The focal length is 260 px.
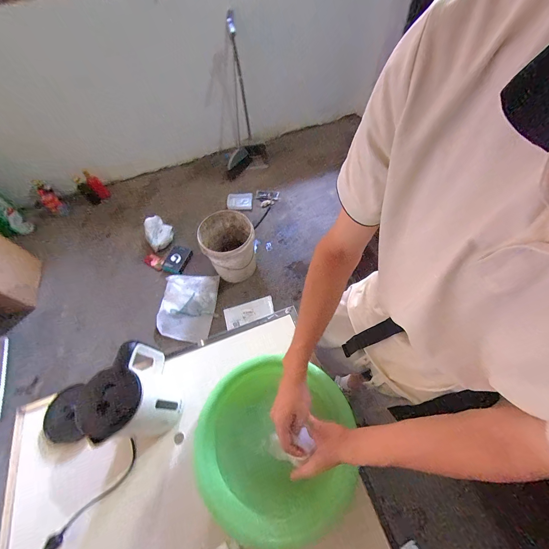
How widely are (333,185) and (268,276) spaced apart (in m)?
0.662

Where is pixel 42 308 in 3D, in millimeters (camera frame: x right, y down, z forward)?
(-1079, 160, 1190)

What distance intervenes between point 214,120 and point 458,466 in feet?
4.534

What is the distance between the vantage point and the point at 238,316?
1265 mm

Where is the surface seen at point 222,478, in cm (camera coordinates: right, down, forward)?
(-10.6, 41.6, 52.1)

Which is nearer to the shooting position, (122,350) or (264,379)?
(122,350)

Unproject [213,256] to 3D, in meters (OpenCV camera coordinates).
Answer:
(-0.280, -0.084, 1.177)

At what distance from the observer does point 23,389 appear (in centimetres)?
111.9

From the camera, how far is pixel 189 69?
0.778m

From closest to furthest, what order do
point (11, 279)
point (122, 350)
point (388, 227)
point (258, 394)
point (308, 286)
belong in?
point (388, 227) → point (308, 286) → point (122, 350) → point (258, 394) → point (11, 279)

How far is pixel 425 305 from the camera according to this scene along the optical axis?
29.4 cm

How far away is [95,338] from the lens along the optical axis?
1.288 metres

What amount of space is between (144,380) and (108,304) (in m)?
0.878

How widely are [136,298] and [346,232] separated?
1.321 m

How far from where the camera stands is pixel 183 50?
0.664 meters

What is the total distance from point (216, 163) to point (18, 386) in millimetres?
1390

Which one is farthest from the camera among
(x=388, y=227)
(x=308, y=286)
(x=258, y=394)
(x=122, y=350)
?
(x=258, y=394)

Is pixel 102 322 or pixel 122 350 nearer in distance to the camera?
pixel 122 350

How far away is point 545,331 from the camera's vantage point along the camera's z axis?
210 mm

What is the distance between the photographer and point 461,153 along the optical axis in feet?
0.659

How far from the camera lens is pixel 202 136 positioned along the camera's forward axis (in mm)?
1265

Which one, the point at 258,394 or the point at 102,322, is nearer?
the point at 258,394

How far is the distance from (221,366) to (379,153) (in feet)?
2.090
